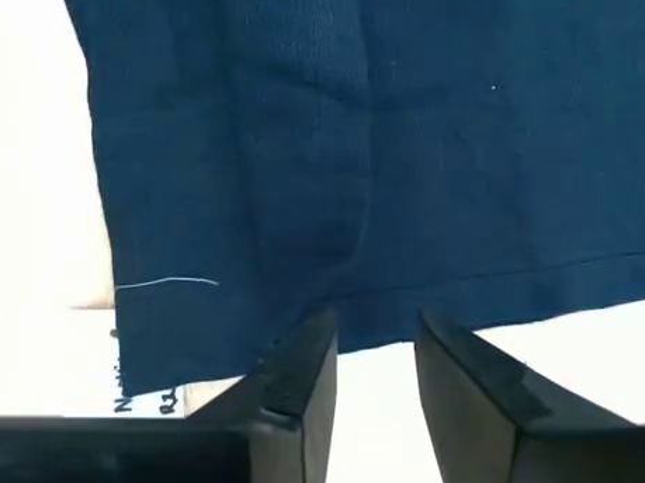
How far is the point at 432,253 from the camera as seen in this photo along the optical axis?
0.432 ft

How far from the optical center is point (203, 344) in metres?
0.133

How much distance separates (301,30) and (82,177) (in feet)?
0.238

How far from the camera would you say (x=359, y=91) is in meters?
0.123

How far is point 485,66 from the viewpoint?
124mm

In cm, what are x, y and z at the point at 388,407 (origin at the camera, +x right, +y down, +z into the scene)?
(2.1, 5.2, 14.2)

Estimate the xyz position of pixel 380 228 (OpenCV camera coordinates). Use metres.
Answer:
(0.017, -0.004, 0.131)

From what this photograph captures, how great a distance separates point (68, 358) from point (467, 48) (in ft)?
0.477

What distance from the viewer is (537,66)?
124 millimetres

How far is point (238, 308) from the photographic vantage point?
132 mm

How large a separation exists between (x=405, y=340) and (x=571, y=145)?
2.93 inches

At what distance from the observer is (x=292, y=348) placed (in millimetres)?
79

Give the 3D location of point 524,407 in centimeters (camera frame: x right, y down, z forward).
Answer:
(2.7, 2.2, 6.0)

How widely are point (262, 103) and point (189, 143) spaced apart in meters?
0.023

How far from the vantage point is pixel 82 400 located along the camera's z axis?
13.9 centimetres

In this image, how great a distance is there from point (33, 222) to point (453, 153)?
4.74 inches

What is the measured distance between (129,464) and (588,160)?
13.7cm

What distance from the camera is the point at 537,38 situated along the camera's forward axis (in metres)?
0.123
